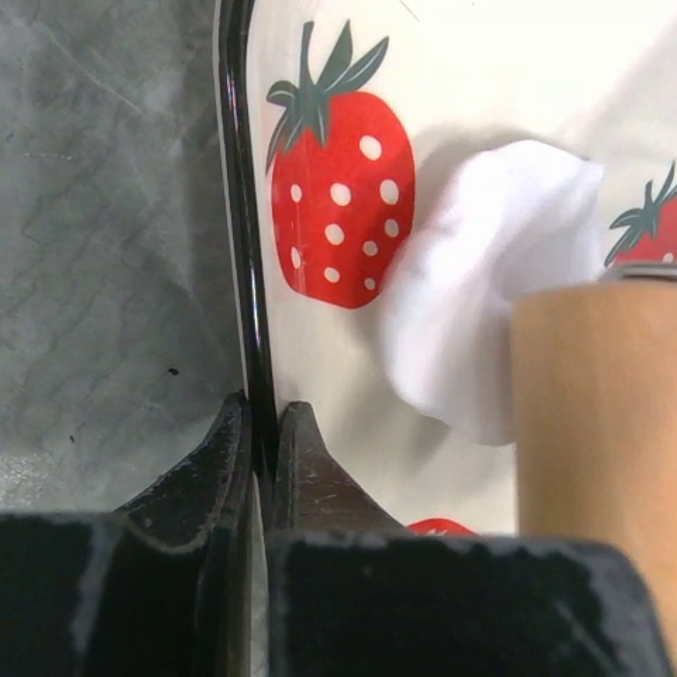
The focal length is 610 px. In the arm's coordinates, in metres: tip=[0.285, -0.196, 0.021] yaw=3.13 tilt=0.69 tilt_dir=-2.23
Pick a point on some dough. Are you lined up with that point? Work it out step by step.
Dough: at (474, 268)
Where the gripper would land if lowered straight down: (258, 395)
Gap right in the image ≈ 0.054 m
Gap up in the image ≈ 0.033 m
Image right, in the arm's axes = (cos(yaw), sin(yaw)) = (cos(3.13), sin(3.13)) = (-1.000, 0.012)
Image up, in the arm's axes = (-sin(yaw), cos(yaw)) = (-0.012, -1.000)
Move = gap right × image right + gap up × image up = 0.054 × (-1.000, 0.012) + 0.033 × (-0.012, -1.000) = (-0.054, -0.032) m
Target = tip + move = (0.285, -0.196) + (-0.054, -0.032) = (0.231, -0.228) m
Distance to move = √((-0.054)² + (-0.032)²) = 0.063 m
Lined up (within 0.02 m)? 0.063 ≥ 0.02, so no
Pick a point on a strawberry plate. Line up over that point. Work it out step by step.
Strawberry plate: at (495, 71)
Where the gripper would land if lowered straight down: (258, 395)
Gap right in the image ≈ 0.063 m
Gap up in the image ≈ 0.080 m
Image right, in the arm's axes = (cos(yaw), sin(yaw)) = (cos(3.13), sin(3.13)) = (-1.000, 0.012)
Image up, in the arm's axes = (-sin(yaw), cos(yaw)) = (-0.012, -1.000)
Move = gap right × image right + gap up × image up = 0.063 × (-1.000, 0.012) + 0.080 × (-0.012, -1.000) = (-0.064, -0.079) m
Target = tip + move = (0.285, -0.196) + (-0.064, -0.079) = (0.221, -0.275) m
Distance to move = √((-0.064)² + (-0.079)²) = 0.102 m
Lined up before the move (within 0.02 m)? 0.102 ≥ 0.02, so no
